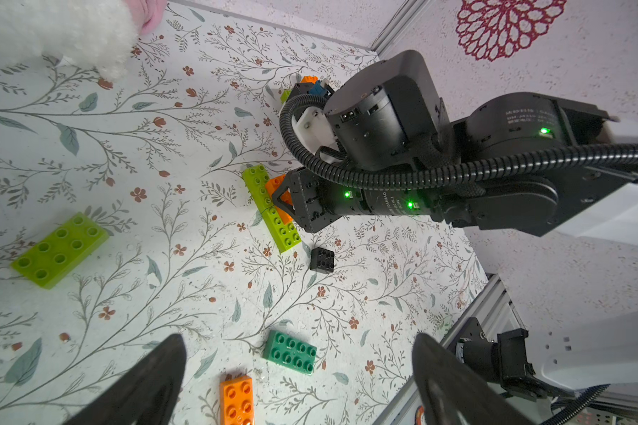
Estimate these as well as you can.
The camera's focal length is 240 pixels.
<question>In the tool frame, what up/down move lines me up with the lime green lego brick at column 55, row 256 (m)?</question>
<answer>0.046 down</answer>
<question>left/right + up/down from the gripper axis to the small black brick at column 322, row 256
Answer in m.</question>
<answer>0.031 right; 0.138 down</answer>
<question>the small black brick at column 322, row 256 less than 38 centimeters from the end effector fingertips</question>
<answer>yes</answer>
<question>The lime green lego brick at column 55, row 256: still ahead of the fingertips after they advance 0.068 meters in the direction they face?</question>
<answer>yes</answer>
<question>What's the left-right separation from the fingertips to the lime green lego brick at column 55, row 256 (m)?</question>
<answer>0.228 left</answer>
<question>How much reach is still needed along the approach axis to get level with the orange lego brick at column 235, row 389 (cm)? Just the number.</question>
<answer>8.5</answer>
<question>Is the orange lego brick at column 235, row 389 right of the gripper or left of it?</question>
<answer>left</answer>
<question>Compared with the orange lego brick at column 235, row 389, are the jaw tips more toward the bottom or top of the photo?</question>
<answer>top</answer>
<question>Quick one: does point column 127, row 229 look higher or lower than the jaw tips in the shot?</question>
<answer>higher</answer>
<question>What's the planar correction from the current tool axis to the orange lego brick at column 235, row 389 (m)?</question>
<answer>0.072 left; 0.188 down</answer>
